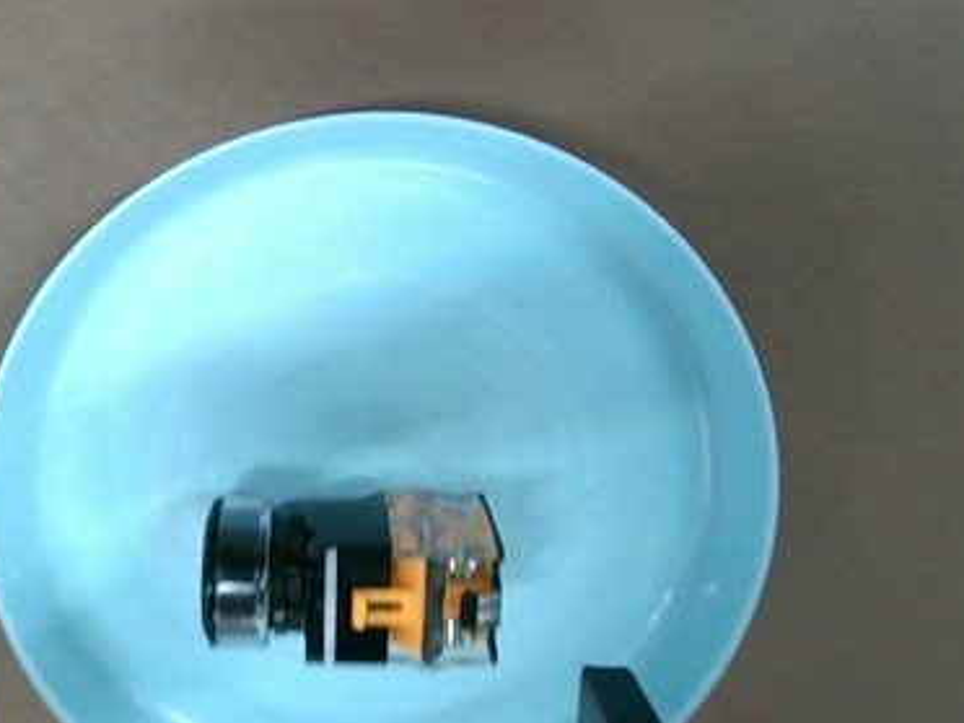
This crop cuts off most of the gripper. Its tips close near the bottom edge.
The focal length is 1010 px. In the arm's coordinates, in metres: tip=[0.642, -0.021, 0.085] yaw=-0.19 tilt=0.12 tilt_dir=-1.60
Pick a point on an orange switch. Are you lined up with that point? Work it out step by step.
Orange switch: at (356, 581)
Spot straight below the gripper: (293, 566)
Gap right in the picture ≈ 0.015 m
Gap up in the picture ≈ -0.001 m
Picture right, in the arm's axes = (cos(yaw), sin(yaw)) = (cos(-0.19), sin(-0.19)) = (0.982, -0.189)
Picture up, in the arm's axes = (-sin(yaw), cos(yaw)) = (0.189, 0.982)
Move = gap right × picture right + gap up × picture up = 0.015 × (0.982, -0.189) + (-0.001) × (0.189, 0.982) = (0.015, -0.004) m
New position = tip + move = (0.642, -0.021) + (0.015, -0.004) = (0.657, -0.025) m
Length of the move = √(0.015² + (-0.004)²) = 0.016 m
Lined up (within 0.02 m)? 0.016 < 0.02, so yes
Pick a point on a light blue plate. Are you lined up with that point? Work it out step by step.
Light blue plate: at (361, 265)
Spot straight below the gripper: (293, 566)
Gap right in the picture ≈ 0.017 m
Gap up in the picture ≈ 0.063 m
Picture right, in the arm's axes = (cos(yaw), sin(yaw)) = (cos(-0.19), sin(-0.19)) = (0.982, -0.189)
Picture up, in the arm's axes = (-sin(yaw), cos(yaw)) = (0.189, 0.982)
Move = gap right × picture right + gap up × picture up = 0.017 × (0.982, -0.189) + 0.063 × (0.189, 0.982) = (0.029, 0.059) m
New position = tip + move = (0.642, -0.021) + (0.029, 0.059) = (0.671, 0.038) m
Length of the move = √(0.029² + 0.059²) = 0.066 m
Lined up (within 0.02 m)? 0.066 ≥ 0.02, so no
